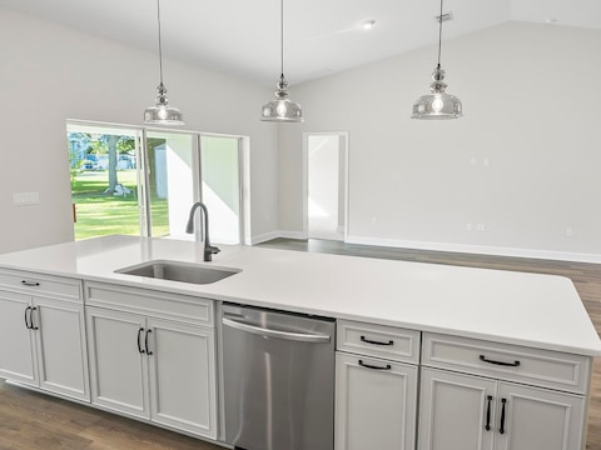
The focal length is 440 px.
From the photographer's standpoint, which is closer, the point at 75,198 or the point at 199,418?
the point at 199,418

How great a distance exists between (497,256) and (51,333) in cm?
627

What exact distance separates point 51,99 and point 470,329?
14.5 ft

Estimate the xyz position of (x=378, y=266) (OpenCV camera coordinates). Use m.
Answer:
(0.48, 0.25, 2.61)

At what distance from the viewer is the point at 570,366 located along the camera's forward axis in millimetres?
1511

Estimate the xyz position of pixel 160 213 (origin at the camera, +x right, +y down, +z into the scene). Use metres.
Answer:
(-1.84, -0.16, 5.88)

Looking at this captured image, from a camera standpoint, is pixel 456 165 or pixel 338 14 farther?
pixel 456 165

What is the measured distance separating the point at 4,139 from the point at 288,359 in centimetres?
358

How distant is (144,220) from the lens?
5.56m

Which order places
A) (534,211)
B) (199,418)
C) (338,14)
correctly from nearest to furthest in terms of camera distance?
(199,418)
(338,14)
(534,211)

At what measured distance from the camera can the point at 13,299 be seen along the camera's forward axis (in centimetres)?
276

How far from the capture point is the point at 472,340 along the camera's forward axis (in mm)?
1649

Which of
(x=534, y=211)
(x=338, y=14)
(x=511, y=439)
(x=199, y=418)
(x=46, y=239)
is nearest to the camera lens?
(x=511, y=439)

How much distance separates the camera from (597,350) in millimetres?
1435

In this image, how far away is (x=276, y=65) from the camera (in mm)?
6738

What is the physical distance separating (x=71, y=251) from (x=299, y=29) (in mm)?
3936

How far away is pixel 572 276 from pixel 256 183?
519 cm

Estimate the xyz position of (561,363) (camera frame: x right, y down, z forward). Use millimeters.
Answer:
(938, 497, 1519)

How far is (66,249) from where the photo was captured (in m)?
3.16

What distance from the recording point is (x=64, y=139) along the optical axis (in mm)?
4531

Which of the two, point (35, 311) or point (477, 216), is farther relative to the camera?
point (477, 216)

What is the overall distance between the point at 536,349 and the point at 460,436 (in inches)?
19.1

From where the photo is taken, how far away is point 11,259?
2839mm
